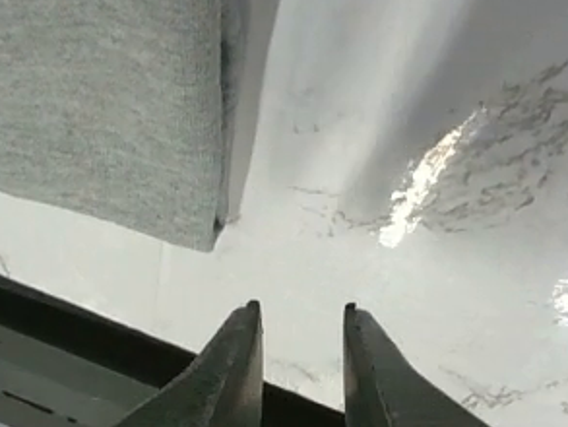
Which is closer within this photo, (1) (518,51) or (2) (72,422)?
(1) (518,51)

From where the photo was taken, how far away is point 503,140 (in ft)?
0.440

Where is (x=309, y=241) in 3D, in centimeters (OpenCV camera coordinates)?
(0.6, 0.7, 17.8)

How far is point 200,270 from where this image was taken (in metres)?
0.206

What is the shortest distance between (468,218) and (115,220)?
8.0cm

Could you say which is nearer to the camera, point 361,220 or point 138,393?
point 361,220

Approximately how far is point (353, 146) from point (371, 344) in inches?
1.73

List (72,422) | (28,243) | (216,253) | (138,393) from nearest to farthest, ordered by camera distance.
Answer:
(216,253)
(28,243)
(138,393)
(72,422)

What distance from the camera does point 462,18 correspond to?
11.7 cm

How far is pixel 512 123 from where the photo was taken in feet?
0.427

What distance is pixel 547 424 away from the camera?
21.1 cm

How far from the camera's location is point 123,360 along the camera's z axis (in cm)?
27.7

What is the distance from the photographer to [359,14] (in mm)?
123

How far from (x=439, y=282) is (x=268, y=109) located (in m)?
0.059

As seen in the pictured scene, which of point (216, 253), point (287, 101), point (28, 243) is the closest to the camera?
point (287, 101)

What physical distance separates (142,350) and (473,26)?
18.6 cm

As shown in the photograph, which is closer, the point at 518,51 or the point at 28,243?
the point at 518,51

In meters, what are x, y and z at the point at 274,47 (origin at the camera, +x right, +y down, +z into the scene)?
(-0.002, -0.029, 0.135)

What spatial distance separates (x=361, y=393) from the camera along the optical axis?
0.343 feet

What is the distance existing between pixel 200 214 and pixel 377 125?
0.044 m

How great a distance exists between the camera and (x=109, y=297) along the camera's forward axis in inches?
9.37

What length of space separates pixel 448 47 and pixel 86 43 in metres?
0.060

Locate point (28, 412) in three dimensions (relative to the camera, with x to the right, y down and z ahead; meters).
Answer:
(-0.116, 0.090, 0.345)
